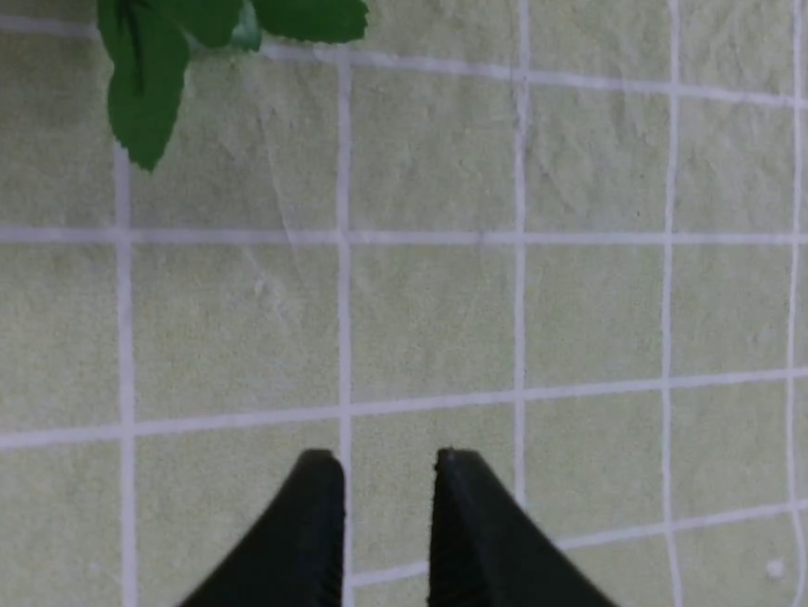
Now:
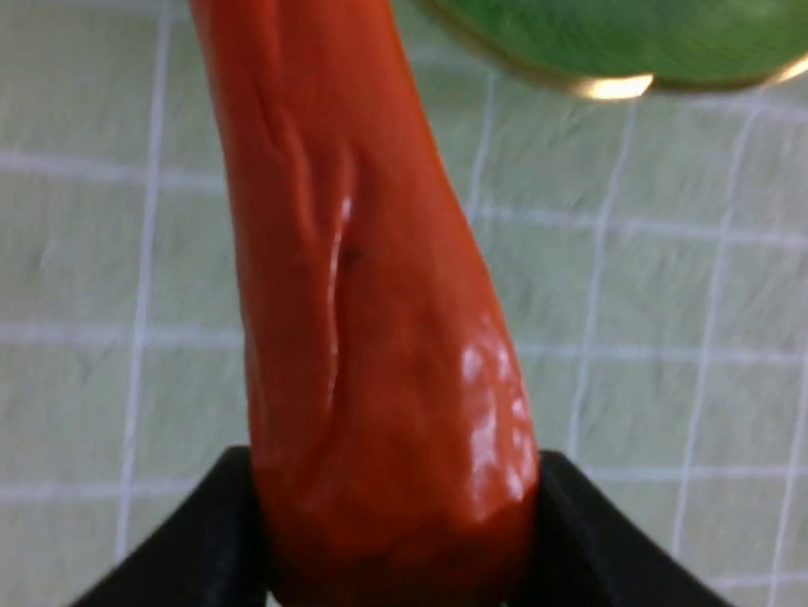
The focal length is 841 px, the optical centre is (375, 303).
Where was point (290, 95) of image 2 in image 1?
out of view
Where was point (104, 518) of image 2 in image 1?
out of view
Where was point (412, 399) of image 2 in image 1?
moved
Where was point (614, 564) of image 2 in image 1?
on the gripper
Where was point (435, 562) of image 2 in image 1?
moved
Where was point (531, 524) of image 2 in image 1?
on the gripper
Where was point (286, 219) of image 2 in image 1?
moved
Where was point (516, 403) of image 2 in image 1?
moved
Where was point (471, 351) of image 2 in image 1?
moved
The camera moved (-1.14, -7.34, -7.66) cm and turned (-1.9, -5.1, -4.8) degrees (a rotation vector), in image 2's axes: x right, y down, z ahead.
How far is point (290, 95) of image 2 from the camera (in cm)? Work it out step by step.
Match in image 1: out of view, so can't triangulate
Estimated depth ≈ 9.5 cm
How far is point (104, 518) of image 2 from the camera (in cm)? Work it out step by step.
Match in image 1: out of view, so can't triangulate
Estimated depth ≈ 23.2 cm
